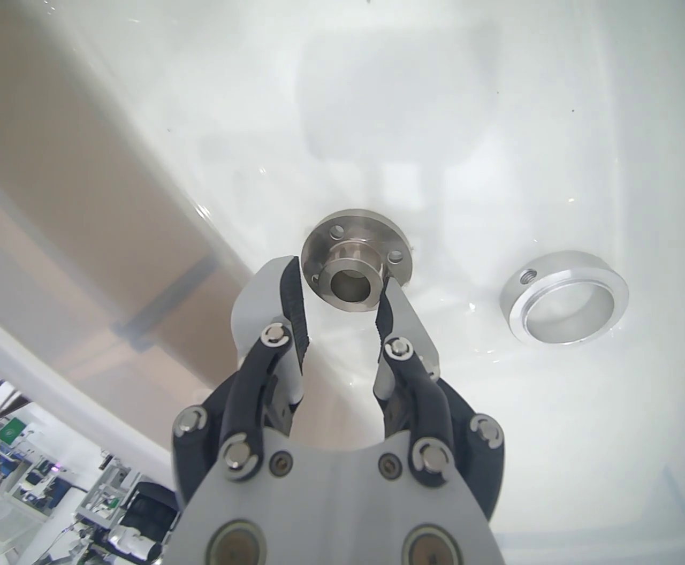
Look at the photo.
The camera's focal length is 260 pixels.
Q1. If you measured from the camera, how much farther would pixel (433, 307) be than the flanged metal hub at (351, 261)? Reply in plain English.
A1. Pixel (433, 307) is 21 mm farther back.

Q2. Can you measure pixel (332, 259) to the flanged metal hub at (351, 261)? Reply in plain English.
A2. Somewhere around 10 mm.

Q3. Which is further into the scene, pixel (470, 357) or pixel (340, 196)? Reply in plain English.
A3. Pixel (470, 357) sits farther back.

